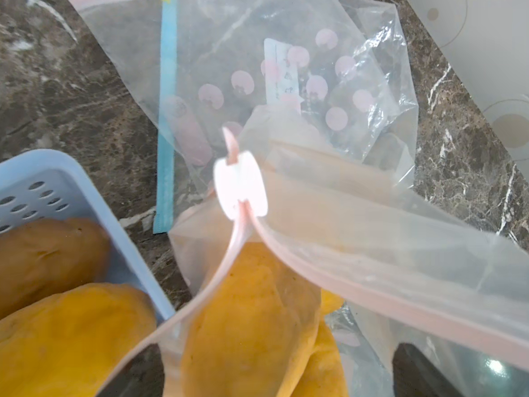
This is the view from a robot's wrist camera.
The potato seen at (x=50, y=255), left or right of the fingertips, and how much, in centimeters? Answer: left: 12.8 cm
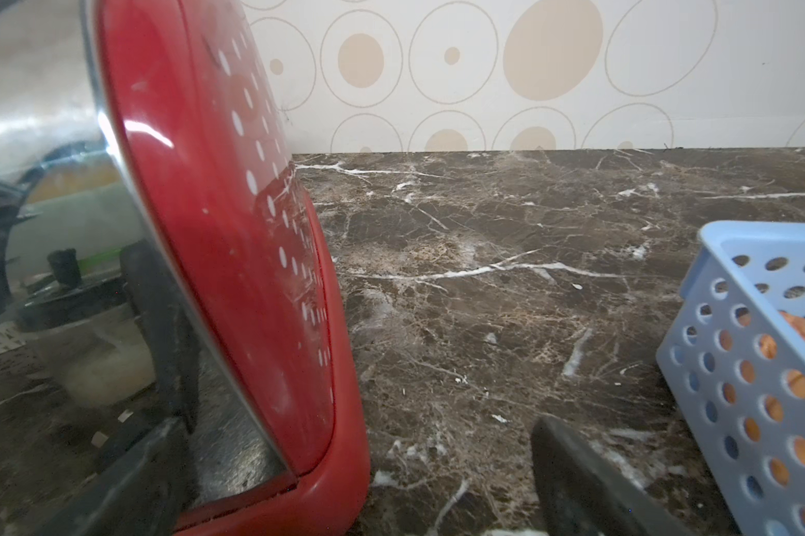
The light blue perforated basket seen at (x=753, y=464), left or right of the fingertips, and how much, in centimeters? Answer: right: 15.1 cm
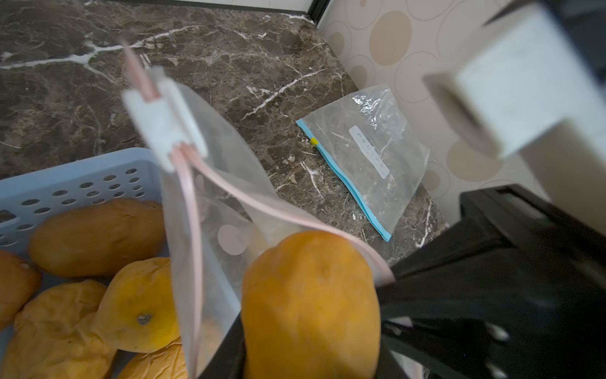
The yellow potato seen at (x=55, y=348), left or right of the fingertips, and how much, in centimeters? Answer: left: 16.2 cm
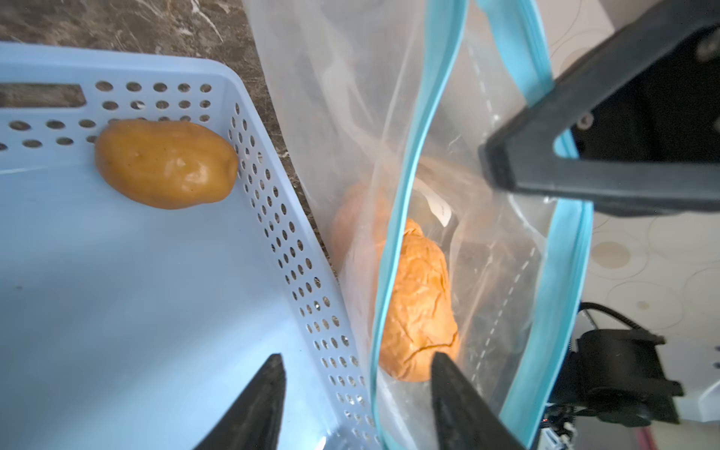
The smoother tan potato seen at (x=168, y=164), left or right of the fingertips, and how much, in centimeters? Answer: left: 13.6 cm
